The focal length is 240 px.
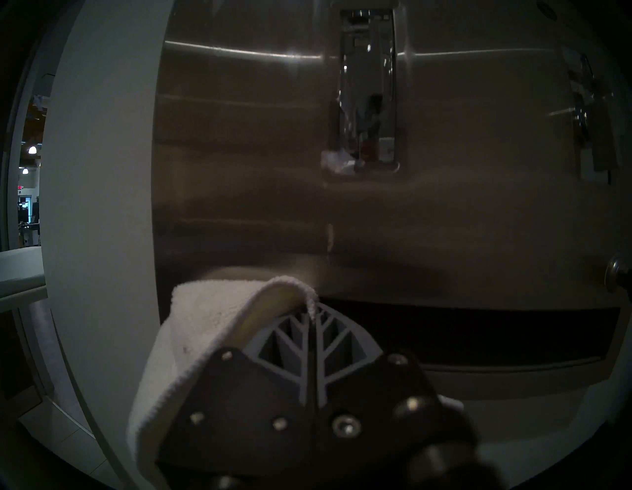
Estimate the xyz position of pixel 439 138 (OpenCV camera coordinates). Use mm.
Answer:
(67, -55, 119)

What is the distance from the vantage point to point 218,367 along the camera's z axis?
68 mm

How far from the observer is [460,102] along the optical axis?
0.11m

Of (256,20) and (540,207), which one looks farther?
(256,20)

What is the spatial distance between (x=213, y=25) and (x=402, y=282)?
21.0cm

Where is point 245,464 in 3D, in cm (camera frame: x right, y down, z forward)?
(-1.3, 4.3, 3.9)

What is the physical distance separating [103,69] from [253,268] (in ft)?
1.08

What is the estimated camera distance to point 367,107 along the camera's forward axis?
12.5cm

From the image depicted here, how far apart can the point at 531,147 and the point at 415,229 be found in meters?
0.08

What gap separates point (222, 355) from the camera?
73 millimetres

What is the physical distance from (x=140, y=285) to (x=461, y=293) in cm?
28.8

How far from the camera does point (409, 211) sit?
0.417 ft

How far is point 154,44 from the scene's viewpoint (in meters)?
0.20

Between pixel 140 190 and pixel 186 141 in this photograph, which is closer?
pixel 186 141

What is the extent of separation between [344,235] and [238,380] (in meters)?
0.09

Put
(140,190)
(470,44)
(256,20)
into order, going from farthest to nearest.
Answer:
1. (140,190)
2. (256,20)
3. (470,44)

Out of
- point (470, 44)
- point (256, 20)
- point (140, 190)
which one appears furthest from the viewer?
point (140, 190)

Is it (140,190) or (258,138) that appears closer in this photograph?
(258,138)

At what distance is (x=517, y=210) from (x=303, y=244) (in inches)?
4.73

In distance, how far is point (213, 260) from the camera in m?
0.16

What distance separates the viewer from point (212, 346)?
84mm

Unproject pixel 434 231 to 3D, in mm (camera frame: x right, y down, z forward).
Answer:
(66, -6, 125)

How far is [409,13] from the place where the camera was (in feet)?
0.36
